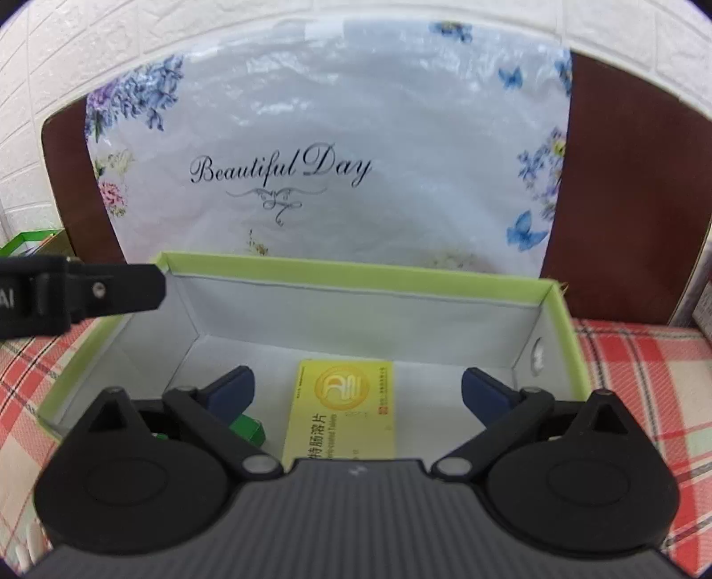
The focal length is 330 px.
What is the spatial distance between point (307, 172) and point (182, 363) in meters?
0.19

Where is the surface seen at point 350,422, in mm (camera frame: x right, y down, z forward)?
(-3, 81, 188)

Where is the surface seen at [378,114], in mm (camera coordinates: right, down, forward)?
(17, -128, 220)

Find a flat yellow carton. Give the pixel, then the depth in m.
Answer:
(342, 407), 0.197 m

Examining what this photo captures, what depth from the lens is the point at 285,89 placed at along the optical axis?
0.715ft

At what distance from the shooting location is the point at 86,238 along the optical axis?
14.15 inches

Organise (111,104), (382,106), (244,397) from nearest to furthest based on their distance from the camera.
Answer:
(244,397) < (382,106) < (111,104)

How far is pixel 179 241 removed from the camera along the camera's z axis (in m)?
0.32

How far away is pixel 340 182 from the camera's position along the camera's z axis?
25.5 cm

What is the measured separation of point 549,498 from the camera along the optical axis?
0.04 m

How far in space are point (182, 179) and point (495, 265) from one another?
0.30 metres

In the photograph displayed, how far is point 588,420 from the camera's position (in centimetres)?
6.4

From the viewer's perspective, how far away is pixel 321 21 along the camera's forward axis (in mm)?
189

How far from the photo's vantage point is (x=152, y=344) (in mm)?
209

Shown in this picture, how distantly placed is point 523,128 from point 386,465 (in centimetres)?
24.1

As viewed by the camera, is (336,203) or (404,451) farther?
(336,203)

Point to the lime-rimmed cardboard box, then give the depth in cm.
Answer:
(365, 277), 20.0 cm

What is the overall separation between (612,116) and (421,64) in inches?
6.22

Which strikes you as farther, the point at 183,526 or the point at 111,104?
the point at 111,104
